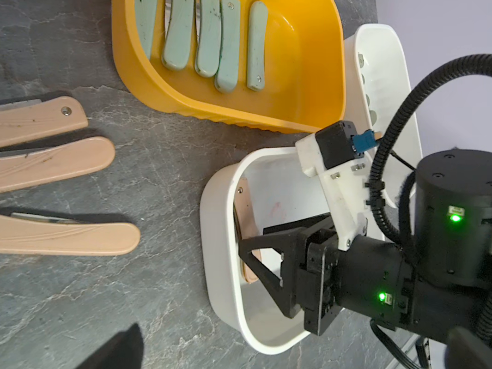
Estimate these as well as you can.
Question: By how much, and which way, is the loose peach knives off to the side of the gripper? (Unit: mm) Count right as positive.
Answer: -159

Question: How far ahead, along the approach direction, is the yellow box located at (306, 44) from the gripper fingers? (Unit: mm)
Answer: 356

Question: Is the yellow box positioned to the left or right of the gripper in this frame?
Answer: right

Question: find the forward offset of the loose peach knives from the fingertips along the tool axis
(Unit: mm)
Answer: 96

